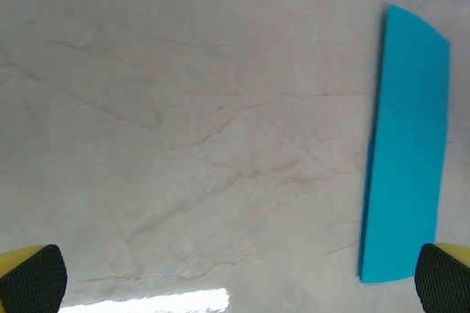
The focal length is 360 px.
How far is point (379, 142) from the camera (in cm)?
25.2
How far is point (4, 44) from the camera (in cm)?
13.5
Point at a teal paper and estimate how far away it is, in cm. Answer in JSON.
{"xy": [408, 150], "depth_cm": 27.0}
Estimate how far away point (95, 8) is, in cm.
15.3
